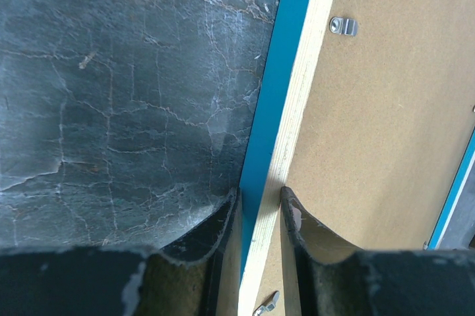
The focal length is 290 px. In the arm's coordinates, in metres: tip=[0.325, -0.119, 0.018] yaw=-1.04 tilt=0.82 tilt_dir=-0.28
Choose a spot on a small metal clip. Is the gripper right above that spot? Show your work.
Small metal clip: pixel (343, 26)
Spot straight below the gripper: (261, 194)
Offset right in the picture ≈ 0.053 m
Offset up in the picture ≈ 0.082 m
Picture right, in the arm's axes = (cos(yaw), sin(yaw)) = (cos(-1.04), sin(-1.04)) = (0.506, -0.862)
Picture up, in the arm's axes = (-sin(yaw), cos(yaw)) = (0.862, 0.506)
Move = offset right * picture right + offset up * picture up = 0.053 * (0.506, -0.862) + 0.082 * (0.862, 0.506) = (0.098, -0.004) m
Goal = tip + move = (0.325, -0.119) + (0.098, -0.004) = (0.423, -0.123) m
Distance to move = sqrt(0.098^2 + (-0.004)^2) = 0.098 m
Lined up (within 0.02 m)? 0.098 >= 0.02, so no
